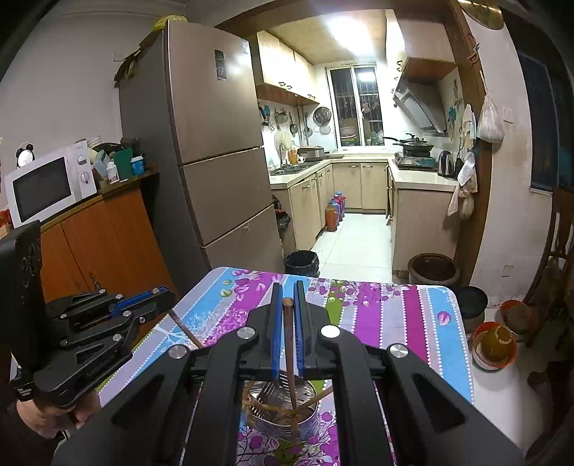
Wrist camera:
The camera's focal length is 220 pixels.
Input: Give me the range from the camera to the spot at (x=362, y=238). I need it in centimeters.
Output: 238.3 cm
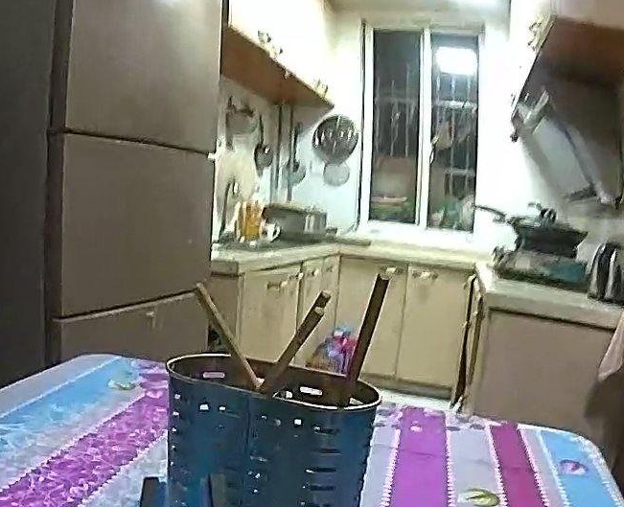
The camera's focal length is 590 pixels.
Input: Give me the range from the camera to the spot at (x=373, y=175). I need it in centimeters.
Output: 385.1 cm
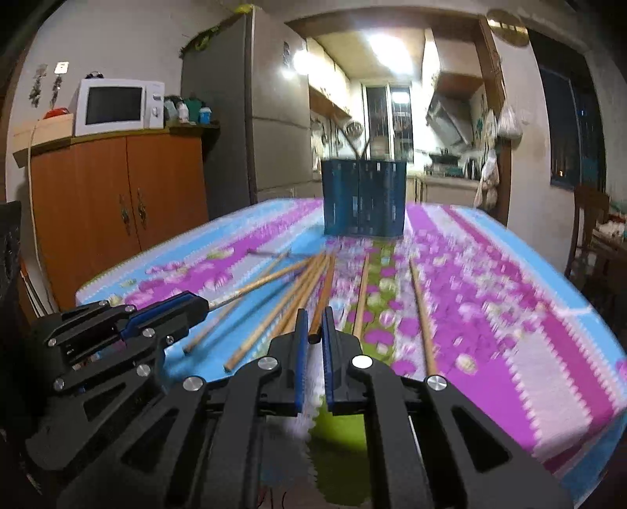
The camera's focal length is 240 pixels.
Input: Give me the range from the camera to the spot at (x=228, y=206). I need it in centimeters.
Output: 113.0 cm
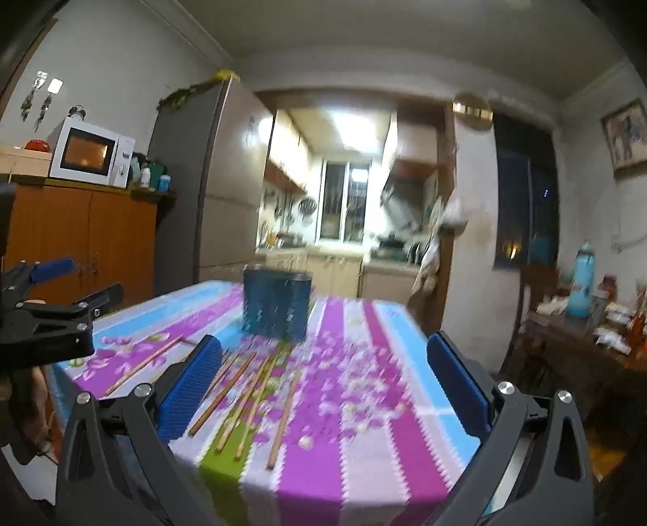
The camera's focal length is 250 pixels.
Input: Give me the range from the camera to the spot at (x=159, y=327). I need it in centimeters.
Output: 45.0 cm
